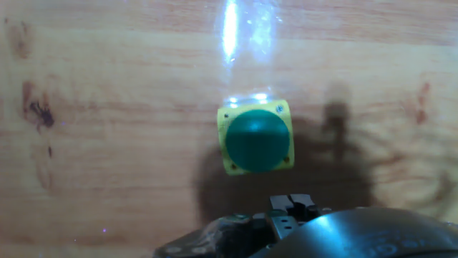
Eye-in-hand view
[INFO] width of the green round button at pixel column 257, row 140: 60 mm.
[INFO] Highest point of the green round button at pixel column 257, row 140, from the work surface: 88 mm.
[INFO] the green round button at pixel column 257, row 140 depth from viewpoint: 303 mm.
